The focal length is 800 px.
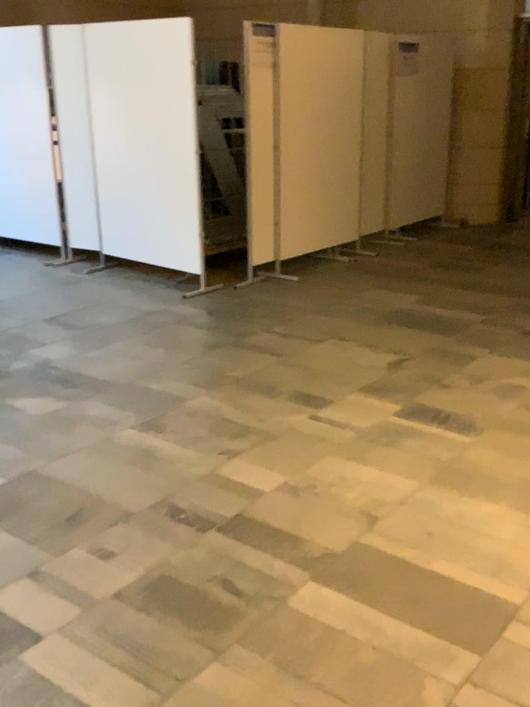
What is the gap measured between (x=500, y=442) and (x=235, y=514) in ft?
4.26

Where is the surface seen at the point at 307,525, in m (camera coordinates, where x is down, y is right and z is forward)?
(0.62, 0.15, 2.89)

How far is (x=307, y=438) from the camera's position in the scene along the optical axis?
358 centimetres

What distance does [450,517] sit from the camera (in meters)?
2.93

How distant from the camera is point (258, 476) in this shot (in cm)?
324

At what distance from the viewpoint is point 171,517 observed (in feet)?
9.67

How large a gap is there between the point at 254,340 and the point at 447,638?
9.19ft

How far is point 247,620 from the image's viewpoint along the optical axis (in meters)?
2.39

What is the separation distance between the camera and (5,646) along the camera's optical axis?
230 centimetres

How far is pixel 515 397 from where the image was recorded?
4.01 meters

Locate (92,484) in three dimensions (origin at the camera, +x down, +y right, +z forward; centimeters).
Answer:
(52, -68, 320)

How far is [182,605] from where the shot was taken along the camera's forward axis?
2.47 metres

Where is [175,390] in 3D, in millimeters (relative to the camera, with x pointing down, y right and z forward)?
(187, -461, 4141)

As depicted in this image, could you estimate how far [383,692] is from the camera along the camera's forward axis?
2106mm
